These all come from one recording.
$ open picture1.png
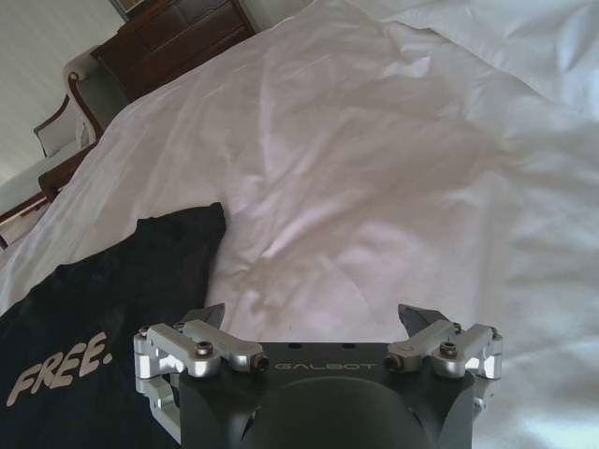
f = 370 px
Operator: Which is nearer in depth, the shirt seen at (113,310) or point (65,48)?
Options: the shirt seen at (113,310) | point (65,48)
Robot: the shirt seen at (113,310)
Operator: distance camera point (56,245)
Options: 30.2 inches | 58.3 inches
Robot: 30.2 inches
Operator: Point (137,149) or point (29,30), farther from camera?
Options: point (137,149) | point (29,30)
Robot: point (29,30)
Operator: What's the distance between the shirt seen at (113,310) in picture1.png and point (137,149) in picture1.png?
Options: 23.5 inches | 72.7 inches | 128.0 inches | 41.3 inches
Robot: 23.5 inches
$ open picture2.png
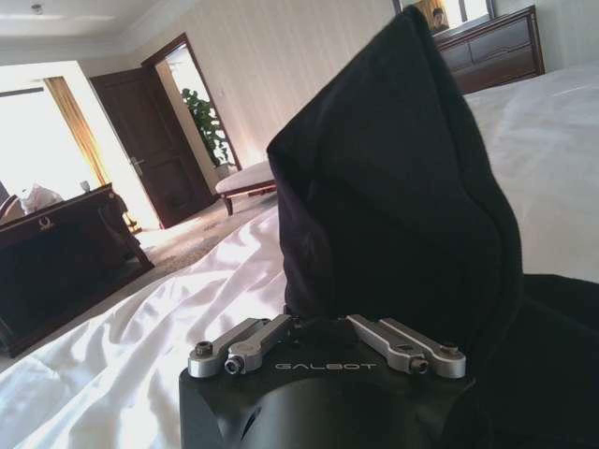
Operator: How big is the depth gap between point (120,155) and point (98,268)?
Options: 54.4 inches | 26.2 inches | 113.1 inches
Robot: 54.4 inches
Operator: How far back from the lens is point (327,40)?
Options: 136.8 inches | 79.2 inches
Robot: 136.8 inches
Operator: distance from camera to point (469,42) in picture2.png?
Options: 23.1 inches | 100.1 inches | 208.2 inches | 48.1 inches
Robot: 100.1 inches
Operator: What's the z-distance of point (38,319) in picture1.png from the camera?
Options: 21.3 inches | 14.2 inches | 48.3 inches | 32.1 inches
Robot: 21.3 inches
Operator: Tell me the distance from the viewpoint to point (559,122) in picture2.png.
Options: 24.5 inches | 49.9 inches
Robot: 24.5 inches
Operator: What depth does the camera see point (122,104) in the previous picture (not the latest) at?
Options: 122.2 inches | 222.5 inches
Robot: 122.2 inches
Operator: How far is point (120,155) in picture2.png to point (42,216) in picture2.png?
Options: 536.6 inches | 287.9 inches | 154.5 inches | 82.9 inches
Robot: 82.9 inches
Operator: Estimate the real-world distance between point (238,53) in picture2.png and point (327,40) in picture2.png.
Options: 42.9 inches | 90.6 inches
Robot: 42.9 inches
